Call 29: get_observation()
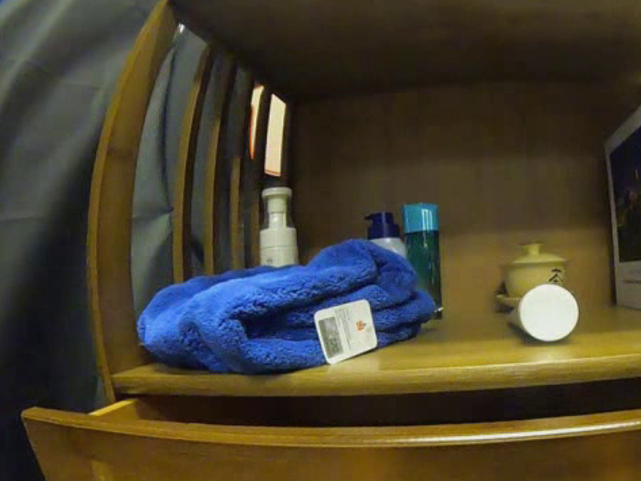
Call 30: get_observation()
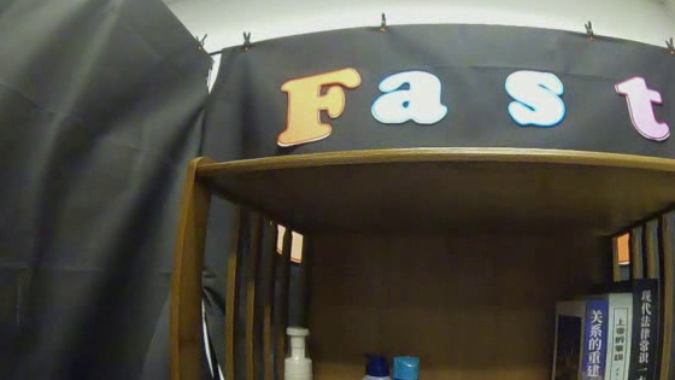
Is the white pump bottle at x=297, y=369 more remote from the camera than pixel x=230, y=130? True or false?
False.
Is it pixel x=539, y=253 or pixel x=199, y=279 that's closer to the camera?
Pixel x=199, y=279.
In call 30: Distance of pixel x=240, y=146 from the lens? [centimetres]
160.3 centimeters.
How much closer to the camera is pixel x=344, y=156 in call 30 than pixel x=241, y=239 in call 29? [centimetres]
14.1 centimeters.
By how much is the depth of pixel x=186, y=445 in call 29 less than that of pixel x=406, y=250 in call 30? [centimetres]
56.0 centimeters.
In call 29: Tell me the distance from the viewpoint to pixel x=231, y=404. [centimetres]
27.3 centimeters.
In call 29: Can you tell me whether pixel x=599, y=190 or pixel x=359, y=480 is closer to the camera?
Pixel x=359, y=480.
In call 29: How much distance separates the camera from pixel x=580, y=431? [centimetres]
11.3 centimeters.
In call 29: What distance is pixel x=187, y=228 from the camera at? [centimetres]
44.1 centimeters.
